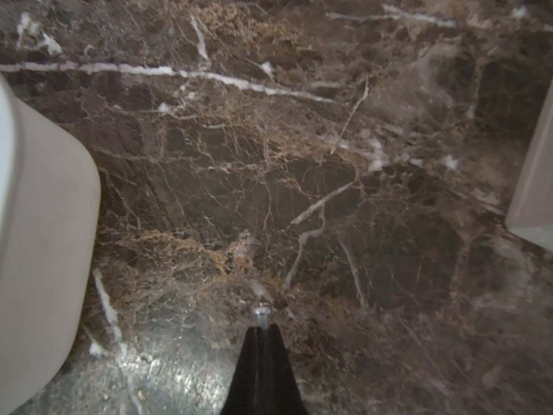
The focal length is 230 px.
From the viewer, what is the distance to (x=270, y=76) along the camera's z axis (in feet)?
0.50

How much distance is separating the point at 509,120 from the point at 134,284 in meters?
0.24

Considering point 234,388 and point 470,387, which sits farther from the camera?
point 470,387

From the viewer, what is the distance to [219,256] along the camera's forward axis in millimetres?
135

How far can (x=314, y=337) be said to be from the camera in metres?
0.13

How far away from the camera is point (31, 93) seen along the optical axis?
145 millimetres

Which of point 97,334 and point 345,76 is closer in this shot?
point 97,334

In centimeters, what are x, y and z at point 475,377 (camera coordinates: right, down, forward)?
(10.4, 8.3, 13.1)

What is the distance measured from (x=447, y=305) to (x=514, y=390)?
0.159 ft

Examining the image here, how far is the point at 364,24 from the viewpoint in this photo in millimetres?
159

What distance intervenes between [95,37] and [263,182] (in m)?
0.15

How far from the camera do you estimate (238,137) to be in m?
0.14

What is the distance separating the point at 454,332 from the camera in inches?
5.26

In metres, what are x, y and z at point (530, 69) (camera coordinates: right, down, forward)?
(0.155, -0.079, 0.157)

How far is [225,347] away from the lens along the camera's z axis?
0.13 meters

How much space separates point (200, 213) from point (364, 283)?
102mm

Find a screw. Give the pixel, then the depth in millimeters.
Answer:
(261, 314), 131 millimeters

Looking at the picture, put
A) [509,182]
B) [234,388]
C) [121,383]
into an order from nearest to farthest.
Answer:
[234,388], [121,383], [509,182]

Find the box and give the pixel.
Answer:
(36, 233)
